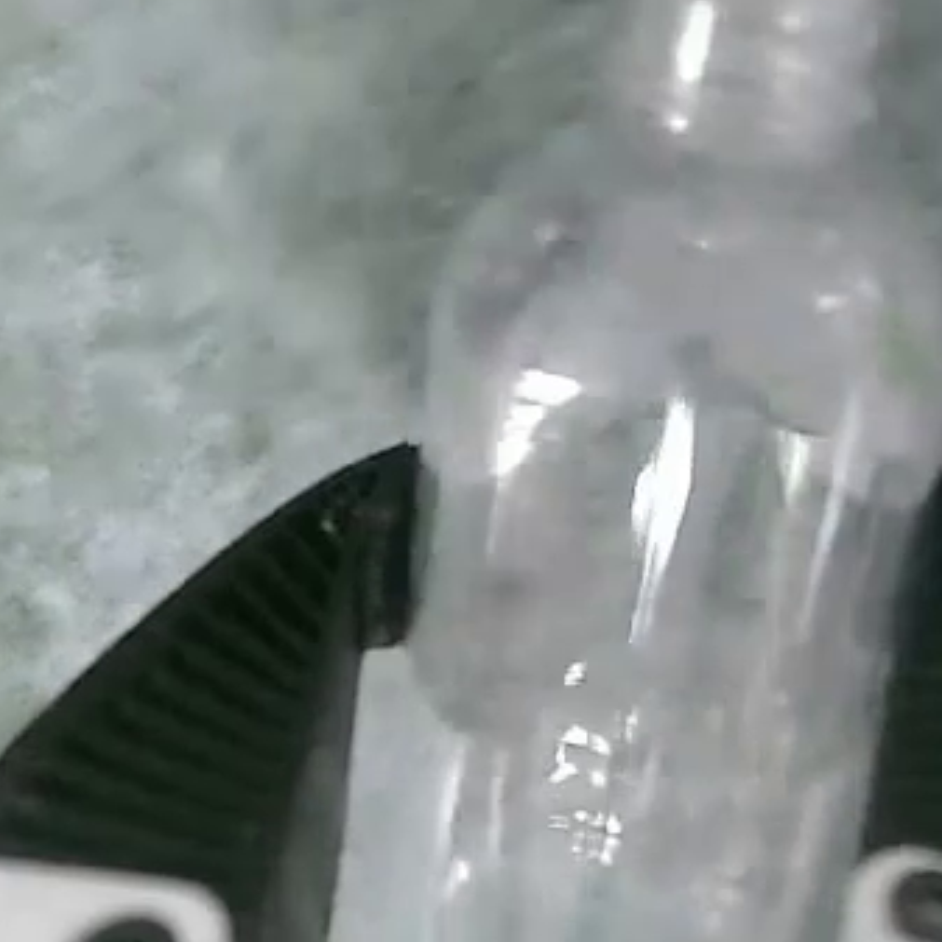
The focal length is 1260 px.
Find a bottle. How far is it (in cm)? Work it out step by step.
Location: (689, 381)
Edge pixels: (426, 424), (937, 461)
Size in pixels = √((937 - 426)² + (461 - 424)²) = 512 px
Physical size ≈ 5.0 cm
Distance = focal length × physical size / size in pixels = 1260 × 5.0 / 512 = 12.3 cm
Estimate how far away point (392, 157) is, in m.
0.13
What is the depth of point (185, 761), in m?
0.09
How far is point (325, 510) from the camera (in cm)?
12.0
